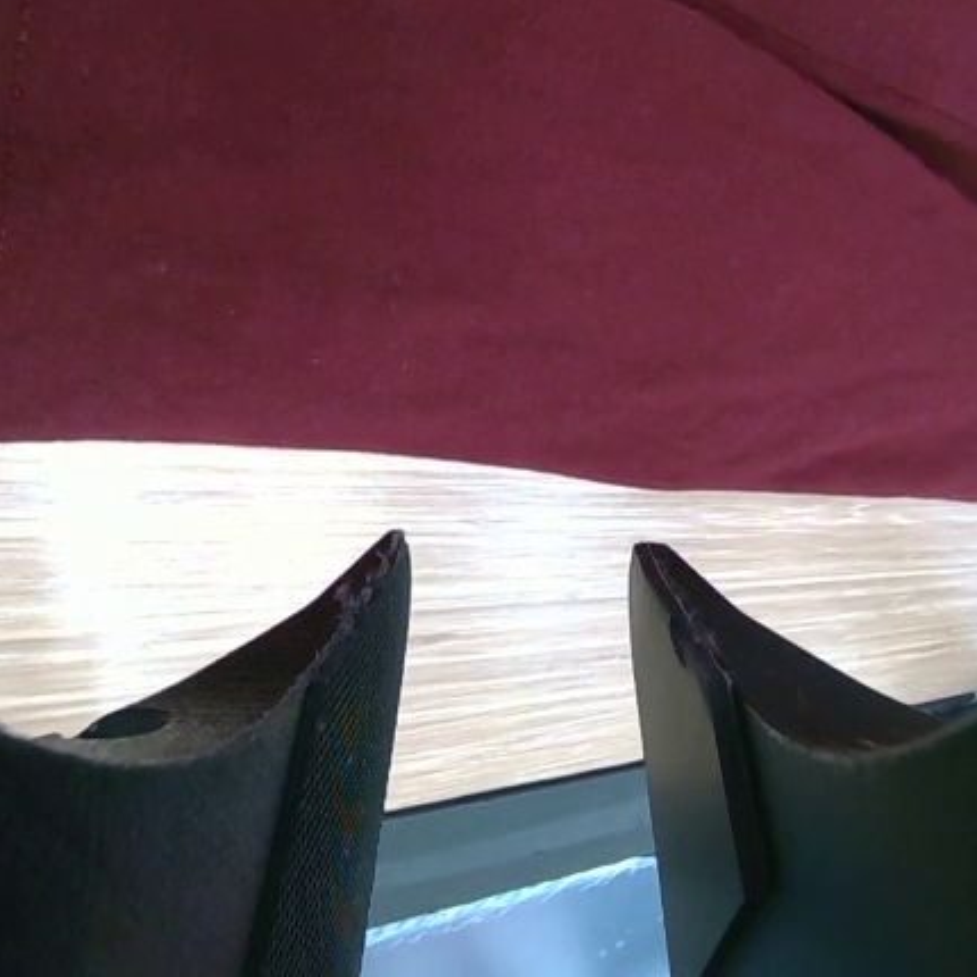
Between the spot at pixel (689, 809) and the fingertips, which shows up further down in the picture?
The spot at pixel (689, 809)

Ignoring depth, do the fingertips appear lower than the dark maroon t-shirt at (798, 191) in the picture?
Yes

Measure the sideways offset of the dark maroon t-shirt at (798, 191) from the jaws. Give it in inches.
Right: 2.3 inches

